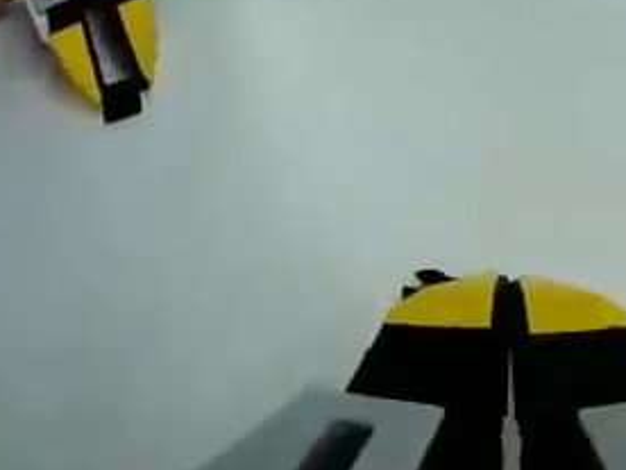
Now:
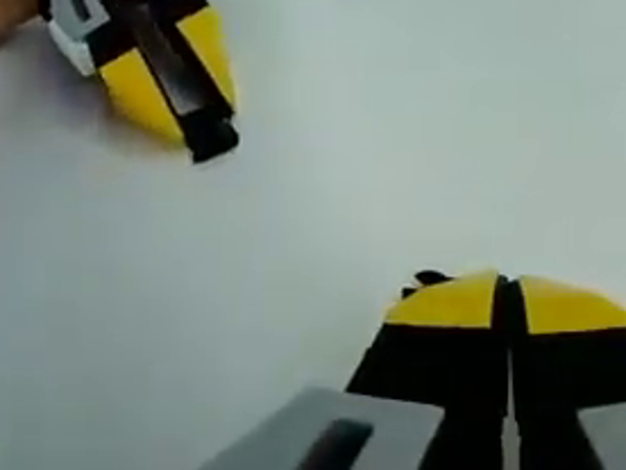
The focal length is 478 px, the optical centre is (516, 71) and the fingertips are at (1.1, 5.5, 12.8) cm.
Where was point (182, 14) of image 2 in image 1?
out of view
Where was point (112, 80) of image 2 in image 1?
[62, 51]
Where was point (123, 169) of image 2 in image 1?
[99, 145]
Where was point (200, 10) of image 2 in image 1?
out of view
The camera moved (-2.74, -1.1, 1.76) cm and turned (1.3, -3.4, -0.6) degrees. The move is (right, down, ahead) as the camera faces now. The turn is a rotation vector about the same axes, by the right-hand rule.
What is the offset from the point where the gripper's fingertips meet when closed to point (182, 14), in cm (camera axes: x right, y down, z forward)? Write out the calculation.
In image 1: out of view, so can't triangulate
Estimated depth: about 17.8 cm
Right of the camera: about -15.3 cm
Down from the camera: about -2.6 cm
Offset = (right, down, depth) - fingertips = (-15.3, -2.6, 17.8) - (1.1, 5.5, 12.8) = (-16.4, -8.1, 5.0) cm
Between the fingers? no
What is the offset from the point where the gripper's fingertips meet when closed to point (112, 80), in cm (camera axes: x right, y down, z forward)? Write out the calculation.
In image 1: (62, 51)
Lens distortion: too large to triangulate
Estimated depth: about 14.7 cm
Right of the camera: about -17.0 cm
Down from the camera: about 0.4 cm
Offset = (right, down, depth) - fingertips = (-17.0, 0.4, 14.7) - (1.1, 5.5, 12.8) = (-18.1, -5.1, 1.9) cm
Between the fingers? no
